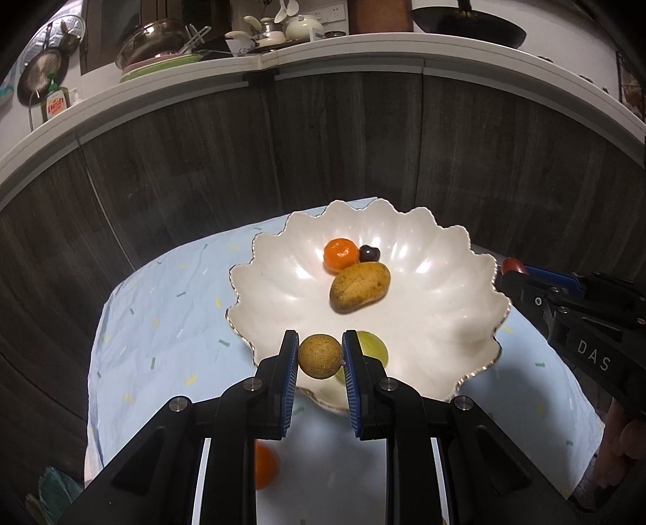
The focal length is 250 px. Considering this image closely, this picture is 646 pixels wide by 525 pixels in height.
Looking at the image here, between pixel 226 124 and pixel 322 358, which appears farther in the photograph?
pixel 226 124

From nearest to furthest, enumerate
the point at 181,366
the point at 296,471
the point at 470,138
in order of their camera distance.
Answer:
the point at 296,471 → the point at 181,366 → the point at 470,138

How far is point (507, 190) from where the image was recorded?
321mm

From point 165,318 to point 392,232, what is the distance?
33.4cm

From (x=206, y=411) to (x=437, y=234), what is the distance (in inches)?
12.33

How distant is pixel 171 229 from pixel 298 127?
364 millimetres

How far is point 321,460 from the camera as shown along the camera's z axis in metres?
0.165

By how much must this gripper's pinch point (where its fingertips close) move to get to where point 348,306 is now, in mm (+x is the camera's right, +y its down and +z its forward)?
(30, -1, 131)

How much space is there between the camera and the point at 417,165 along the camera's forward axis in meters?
0.406

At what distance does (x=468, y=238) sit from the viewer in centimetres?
26.0

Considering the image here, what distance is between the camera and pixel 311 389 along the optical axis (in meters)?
0.172

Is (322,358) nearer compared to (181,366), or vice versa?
(322,358)

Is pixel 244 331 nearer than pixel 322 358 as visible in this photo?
No

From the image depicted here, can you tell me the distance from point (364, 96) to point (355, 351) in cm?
46.3

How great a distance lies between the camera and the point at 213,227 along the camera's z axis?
54.1 cm

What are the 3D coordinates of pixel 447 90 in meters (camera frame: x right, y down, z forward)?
(0.208, -0.299, 0.281)

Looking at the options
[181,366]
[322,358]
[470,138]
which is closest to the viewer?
[322,358]

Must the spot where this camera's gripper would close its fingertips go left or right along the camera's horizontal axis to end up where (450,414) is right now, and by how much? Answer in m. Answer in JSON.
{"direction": "right", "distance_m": 0.040}

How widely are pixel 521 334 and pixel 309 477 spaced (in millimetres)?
275

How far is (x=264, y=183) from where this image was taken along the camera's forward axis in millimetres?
619

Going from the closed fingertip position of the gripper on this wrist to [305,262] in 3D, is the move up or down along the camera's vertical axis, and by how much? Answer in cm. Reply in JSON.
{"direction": "up", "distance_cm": 5.1}

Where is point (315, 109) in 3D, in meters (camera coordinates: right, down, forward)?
(-0.009, -0.353, 0.448)

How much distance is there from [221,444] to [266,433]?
18 mm

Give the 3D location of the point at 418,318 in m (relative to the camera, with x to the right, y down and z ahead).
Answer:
(0.109, 0.049, 0.257)

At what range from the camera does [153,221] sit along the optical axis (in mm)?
408

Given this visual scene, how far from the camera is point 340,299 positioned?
26.1 centimetres

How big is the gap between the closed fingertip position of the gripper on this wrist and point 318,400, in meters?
0.052
